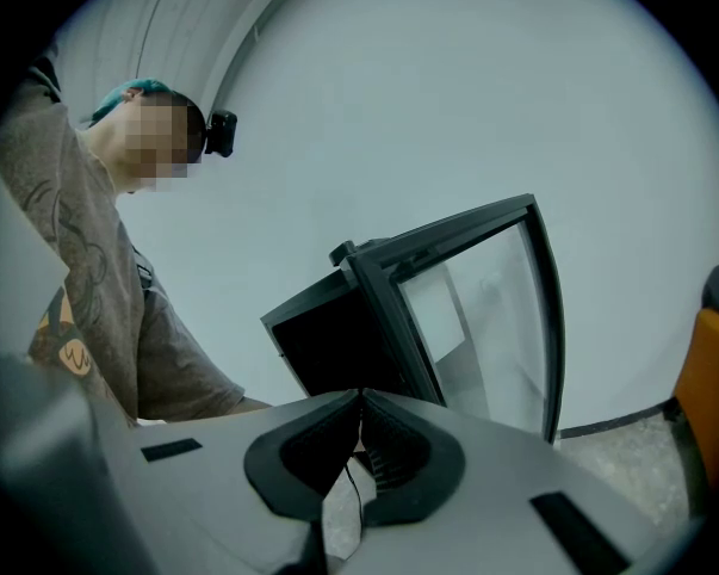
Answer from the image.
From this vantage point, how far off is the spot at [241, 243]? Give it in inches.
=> Maybe 37.7 inches.
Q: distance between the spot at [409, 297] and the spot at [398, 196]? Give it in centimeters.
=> Roughly 50.4 centimeters.
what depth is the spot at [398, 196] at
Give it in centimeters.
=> Its depth is about 56.4 centimeters.
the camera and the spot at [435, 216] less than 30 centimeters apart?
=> No
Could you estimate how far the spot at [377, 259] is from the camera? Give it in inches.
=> About 5.8 inches.
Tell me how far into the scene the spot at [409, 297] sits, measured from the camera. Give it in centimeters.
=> The depth is 18.1 centimeters.
